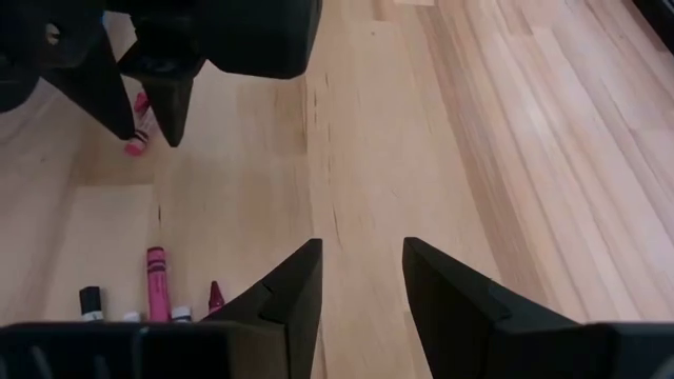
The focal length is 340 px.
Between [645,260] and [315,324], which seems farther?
[645,260]

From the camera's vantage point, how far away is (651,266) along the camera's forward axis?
22.7 centimetres

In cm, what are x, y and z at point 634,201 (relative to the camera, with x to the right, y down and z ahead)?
(22.3, 0.8, 25.1)

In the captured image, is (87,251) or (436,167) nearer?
(87,251)

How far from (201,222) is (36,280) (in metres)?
0.081

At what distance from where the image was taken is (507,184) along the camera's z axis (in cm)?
23.9

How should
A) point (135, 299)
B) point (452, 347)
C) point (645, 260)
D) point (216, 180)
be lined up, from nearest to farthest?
point (452, 347) → point (135, 299) → point (216, 180) → point (645, 260)

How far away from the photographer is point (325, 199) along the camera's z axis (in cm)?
21.2

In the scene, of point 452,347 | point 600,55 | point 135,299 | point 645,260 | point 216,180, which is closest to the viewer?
point 452,347

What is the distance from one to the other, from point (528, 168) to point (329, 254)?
0.163m

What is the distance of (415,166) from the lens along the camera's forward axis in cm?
23.4

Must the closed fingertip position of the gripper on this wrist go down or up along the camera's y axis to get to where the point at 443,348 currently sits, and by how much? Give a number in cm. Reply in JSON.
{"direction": "down", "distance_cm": 1.7}

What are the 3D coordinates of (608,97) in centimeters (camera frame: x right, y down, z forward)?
(24.3, -8.3, 30.0)

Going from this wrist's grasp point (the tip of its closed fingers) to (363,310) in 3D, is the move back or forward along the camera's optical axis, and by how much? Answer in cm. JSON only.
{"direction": "forward", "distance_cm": 7.6}

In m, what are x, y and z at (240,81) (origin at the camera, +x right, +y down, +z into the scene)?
(-0.067, -0.078, 0.244)

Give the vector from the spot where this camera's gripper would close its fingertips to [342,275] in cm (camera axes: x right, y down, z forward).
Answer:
(-0.6, 2.9, 8.3)

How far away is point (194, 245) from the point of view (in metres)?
0.187

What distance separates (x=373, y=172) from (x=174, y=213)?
0.124 m

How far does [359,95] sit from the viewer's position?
0.255 meters

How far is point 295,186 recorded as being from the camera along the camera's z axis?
8.38 inches

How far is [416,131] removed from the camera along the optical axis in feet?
0.815

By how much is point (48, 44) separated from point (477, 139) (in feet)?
0.804

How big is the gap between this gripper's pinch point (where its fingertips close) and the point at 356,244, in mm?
94

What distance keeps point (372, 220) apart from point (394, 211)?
17mm

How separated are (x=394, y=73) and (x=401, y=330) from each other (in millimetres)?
191

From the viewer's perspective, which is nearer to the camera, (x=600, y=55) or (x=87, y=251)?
(x=87, y=251)

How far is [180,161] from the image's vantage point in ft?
0.684
